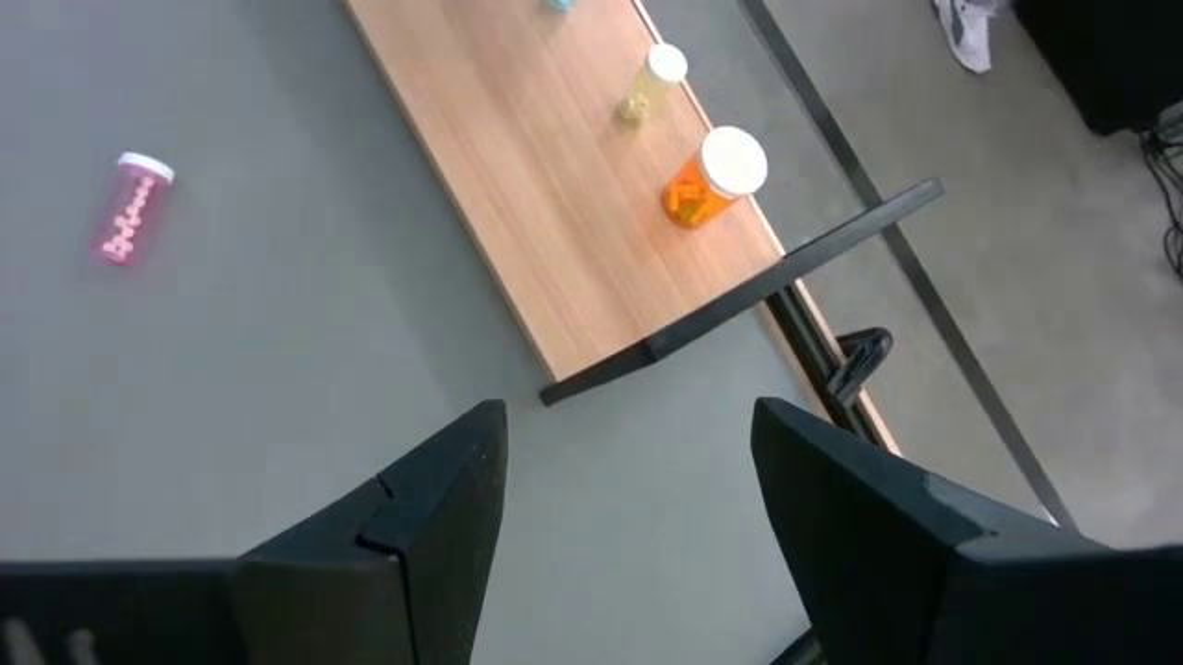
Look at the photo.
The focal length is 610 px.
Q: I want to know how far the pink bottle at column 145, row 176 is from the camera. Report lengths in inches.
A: 13.9 in from the camera.
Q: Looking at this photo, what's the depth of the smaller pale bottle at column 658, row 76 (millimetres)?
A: About 369 mm.
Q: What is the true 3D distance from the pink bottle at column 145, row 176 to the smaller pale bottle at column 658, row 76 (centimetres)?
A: That's roughly 31.2 cm.
